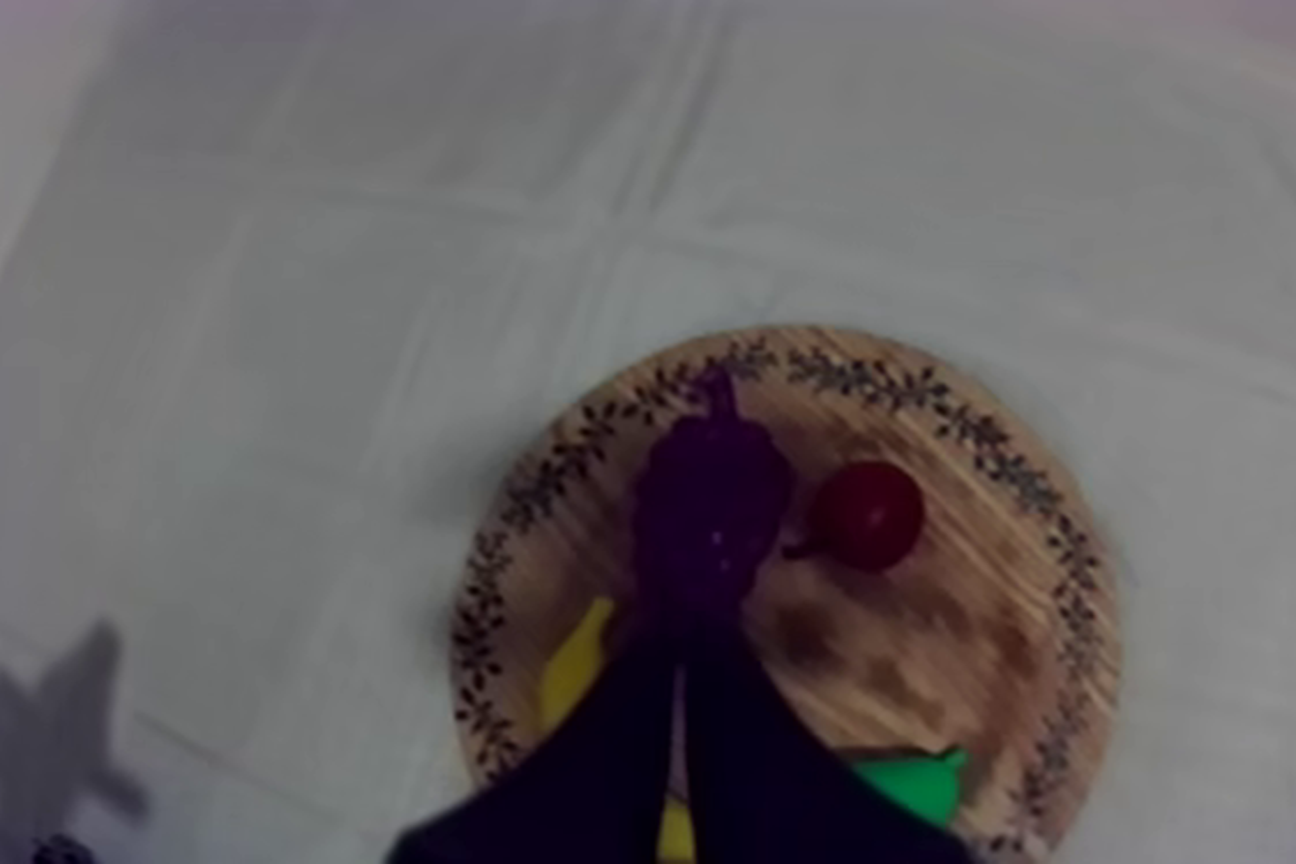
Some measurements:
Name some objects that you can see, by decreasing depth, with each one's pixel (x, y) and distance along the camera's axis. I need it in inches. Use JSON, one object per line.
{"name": "round wooden plate", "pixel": [997, 639], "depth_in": 15.1}
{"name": "yellow plastic object", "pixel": [575, 667], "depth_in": 15.1}
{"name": "red toy cherry", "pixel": [868, 514], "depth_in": 14.4}

